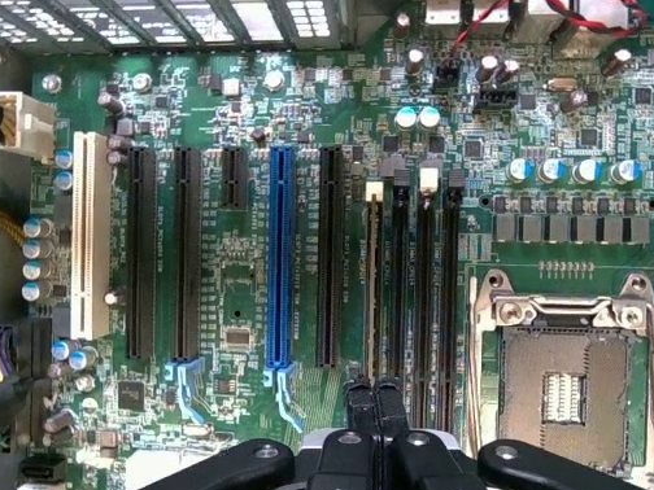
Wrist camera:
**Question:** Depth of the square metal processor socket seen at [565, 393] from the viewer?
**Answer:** 203 mm

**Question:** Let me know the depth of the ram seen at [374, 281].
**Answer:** 208 mm

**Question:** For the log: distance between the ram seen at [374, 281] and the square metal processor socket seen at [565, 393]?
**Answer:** 89 mm

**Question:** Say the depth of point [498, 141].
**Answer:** 208 mm

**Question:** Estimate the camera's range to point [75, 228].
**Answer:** 210 mm

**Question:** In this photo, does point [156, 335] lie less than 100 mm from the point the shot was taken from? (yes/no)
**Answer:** no

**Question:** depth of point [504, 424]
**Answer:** 204 mm

